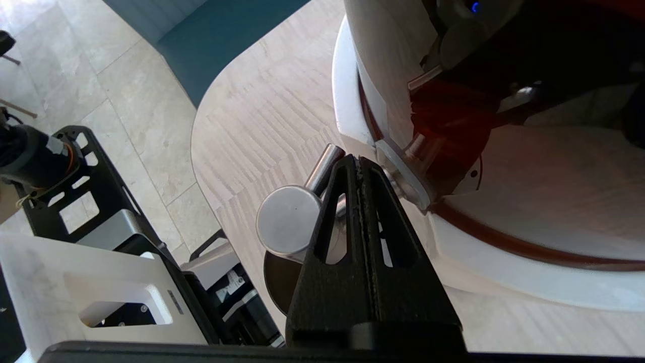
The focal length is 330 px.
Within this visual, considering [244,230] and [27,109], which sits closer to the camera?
[244,230]

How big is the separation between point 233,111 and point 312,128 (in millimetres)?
124

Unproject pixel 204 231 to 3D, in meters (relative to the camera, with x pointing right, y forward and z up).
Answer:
(-0.494, 1.336, -0.205)

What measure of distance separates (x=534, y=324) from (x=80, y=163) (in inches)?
27.47

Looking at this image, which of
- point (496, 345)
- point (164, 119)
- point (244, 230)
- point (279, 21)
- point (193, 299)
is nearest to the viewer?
point (496, 345)

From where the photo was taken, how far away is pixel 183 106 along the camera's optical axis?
61.36 inches

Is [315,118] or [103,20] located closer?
[315,118]

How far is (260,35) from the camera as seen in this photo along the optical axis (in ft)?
2.848

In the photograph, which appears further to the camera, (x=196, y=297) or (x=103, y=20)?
(x=103, y=20)

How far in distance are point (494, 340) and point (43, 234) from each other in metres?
0.664

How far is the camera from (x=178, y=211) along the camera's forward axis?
1400 mm

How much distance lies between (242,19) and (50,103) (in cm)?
166.6

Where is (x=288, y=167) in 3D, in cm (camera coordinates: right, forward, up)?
(-4.3, 40.4, 1.8)

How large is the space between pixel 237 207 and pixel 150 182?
128.1cm

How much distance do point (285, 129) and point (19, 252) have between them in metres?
0.287

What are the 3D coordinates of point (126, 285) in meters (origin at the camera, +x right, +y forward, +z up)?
(-0.242, 0.394, -0.127)

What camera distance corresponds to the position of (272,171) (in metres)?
0.410

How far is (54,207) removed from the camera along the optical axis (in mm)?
536

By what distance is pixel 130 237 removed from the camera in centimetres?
49.9

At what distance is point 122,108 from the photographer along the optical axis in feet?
5.503

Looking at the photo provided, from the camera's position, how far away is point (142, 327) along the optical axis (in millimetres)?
354

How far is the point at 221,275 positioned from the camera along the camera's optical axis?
99.2cm

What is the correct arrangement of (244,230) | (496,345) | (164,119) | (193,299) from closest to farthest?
(496,345) < (244,230) < (193,299) < (164,119)
